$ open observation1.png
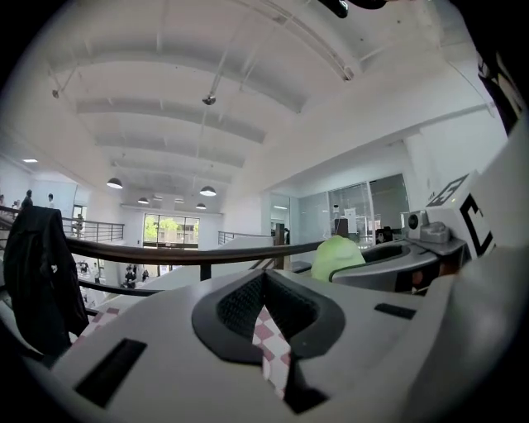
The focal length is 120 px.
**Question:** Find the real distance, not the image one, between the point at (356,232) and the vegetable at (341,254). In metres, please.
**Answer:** 3.77 m

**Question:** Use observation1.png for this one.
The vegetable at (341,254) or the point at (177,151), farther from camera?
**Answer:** The point at (177,151)

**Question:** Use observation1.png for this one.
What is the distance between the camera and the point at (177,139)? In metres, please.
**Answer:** 3.09 m

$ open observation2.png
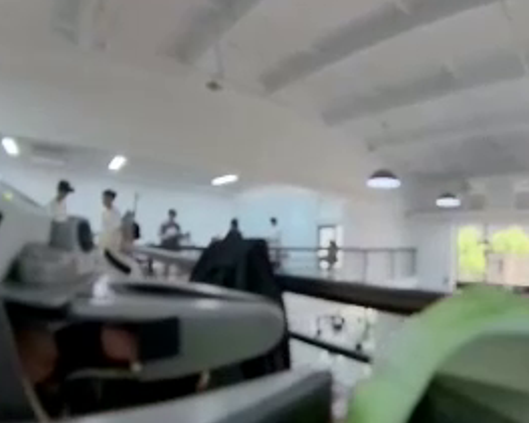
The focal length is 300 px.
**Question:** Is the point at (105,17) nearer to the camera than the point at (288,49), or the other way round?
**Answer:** The point at (105,17)

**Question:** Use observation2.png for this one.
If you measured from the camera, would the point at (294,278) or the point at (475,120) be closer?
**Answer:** The point at (294,278)

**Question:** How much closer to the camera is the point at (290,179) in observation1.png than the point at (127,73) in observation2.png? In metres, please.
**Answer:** 1.58 m

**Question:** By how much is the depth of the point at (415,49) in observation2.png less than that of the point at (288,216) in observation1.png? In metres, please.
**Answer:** 1.24 m

